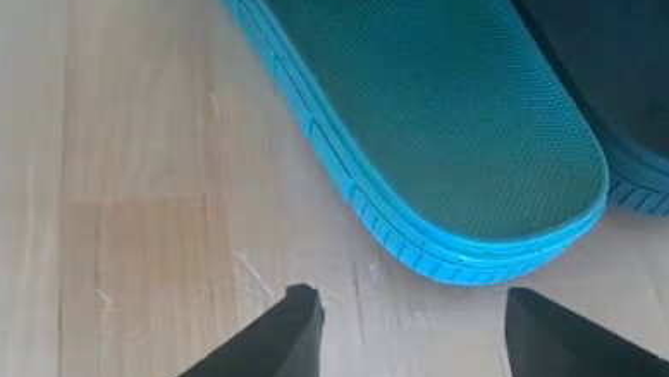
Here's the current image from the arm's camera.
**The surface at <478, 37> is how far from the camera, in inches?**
Maybe 7.4 inches.

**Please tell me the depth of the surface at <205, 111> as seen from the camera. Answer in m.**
Estimated at 0.198 meters.

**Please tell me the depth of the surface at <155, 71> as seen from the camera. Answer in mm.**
About 203 millimeters.

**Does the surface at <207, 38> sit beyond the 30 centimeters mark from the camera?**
no

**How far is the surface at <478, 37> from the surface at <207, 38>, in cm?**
That's roughly 9.9 centimeters.

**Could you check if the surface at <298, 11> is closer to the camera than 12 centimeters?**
no

